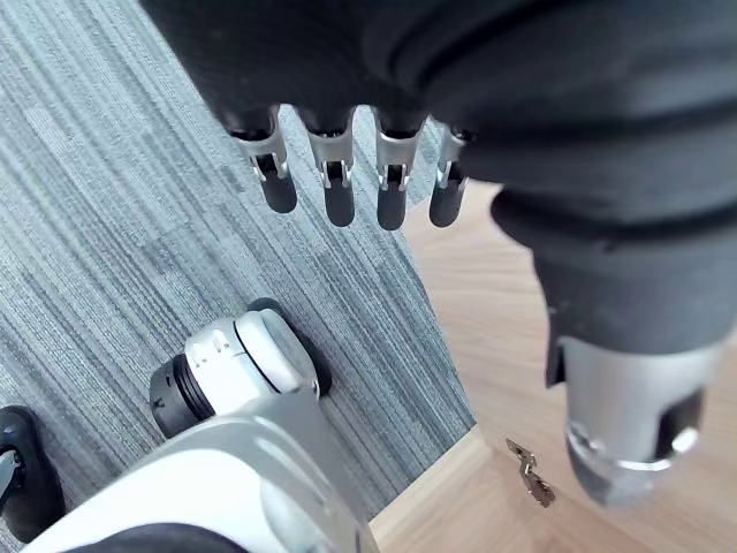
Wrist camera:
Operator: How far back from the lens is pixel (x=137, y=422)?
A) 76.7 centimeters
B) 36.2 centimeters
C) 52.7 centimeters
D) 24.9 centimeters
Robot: C) 52.7 centimeters
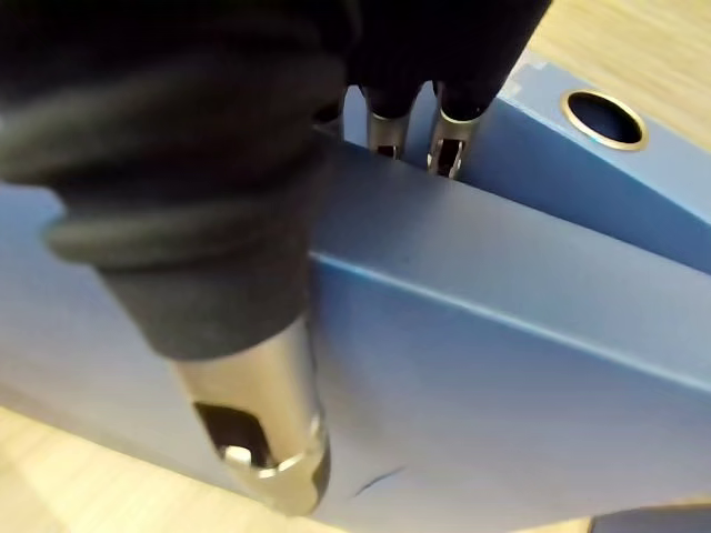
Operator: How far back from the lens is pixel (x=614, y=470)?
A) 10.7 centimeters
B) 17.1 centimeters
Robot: A) 10.7 centimeters
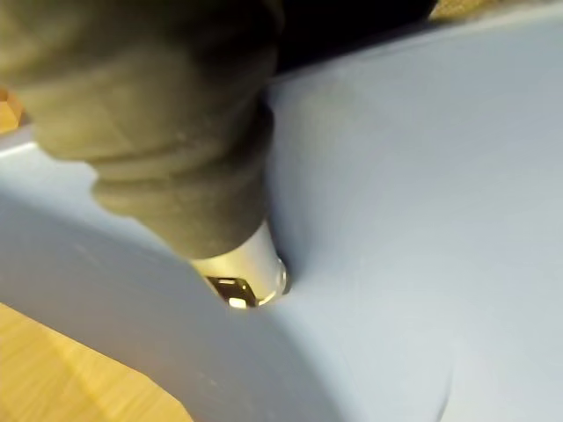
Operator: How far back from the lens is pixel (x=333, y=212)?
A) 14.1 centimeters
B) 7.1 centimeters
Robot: B) 7.1 centimeters
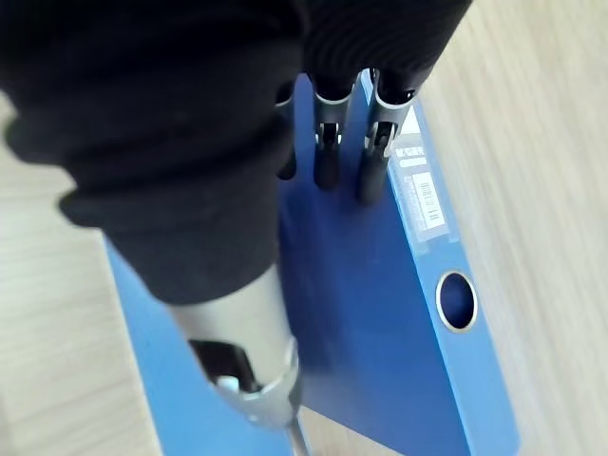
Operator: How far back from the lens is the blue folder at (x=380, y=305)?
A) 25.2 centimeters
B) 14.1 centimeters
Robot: B) 14.1 centimeters
